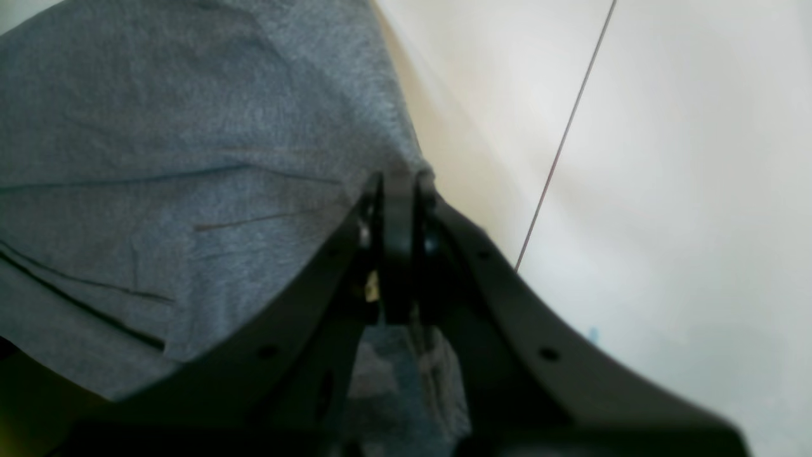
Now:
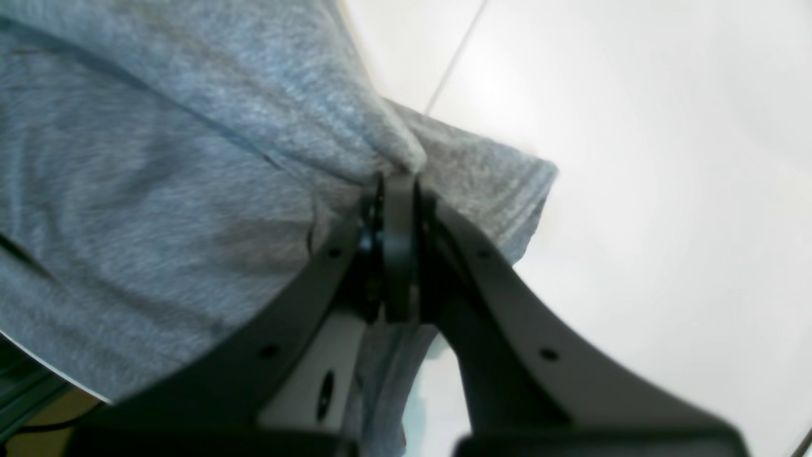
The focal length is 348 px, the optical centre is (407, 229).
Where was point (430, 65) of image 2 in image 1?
[527, 174]
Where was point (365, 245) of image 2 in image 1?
on the gripper
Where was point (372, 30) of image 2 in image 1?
[469, 158]
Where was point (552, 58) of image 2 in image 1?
[650, 139]
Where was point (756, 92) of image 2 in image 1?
out of view
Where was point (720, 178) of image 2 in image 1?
out of view
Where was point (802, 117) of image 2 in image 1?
out of view
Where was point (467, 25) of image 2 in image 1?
[555, 132]
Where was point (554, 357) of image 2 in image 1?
on the gripper
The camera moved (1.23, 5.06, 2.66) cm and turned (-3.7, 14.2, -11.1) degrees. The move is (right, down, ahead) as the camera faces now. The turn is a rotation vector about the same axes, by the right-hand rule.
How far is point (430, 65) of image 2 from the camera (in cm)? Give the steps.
In image 1: (527, 174)
Lens distortion: small
With the camera's turn undone = (527, 174) rotated by (3.7, -14.2, 11.1) degrees = (447, 169)
Shift in y = 169 - 65 = 104 px
Pixels from centre = 169 - 229 = -60 px
Depth = (focal length · move down - pixels from centre · move ahead) / shift = (348 · 5.06 - (-60) · 2.66) / 104 = (1760.88 - (-159.6)) / 104 = 1920.48 / 104 = 18.5 cm
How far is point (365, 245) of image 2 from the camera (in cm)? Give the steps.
In image 1: it moves with the camera, so can't triangulate
Depth by eye ≈ 9.2 cm
